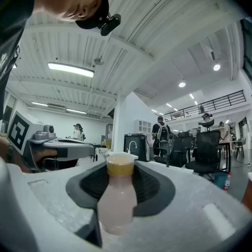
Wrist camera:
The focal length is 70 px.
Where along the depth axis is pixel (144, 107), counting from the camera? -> Close to 4.24 metres.
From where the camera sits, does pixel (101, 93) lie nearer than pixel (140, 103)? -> yep
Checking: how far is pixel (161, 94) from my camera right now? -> Estimated at 6.83 metres.
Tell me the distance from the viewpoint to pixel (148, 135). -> 3.81 metres.
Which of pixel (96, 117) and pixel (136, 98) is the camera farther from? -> Pixel (96, 117) sits farther back.
